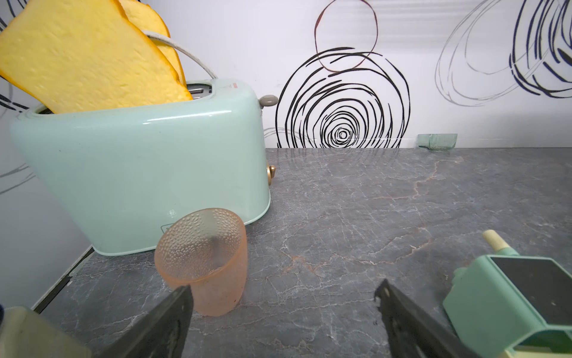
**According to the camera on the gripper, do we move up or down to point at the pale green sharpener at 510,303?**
down

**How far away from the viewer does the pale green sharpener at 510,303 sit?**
5.3 inches

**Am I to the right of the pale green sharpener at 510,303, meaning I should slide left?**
no

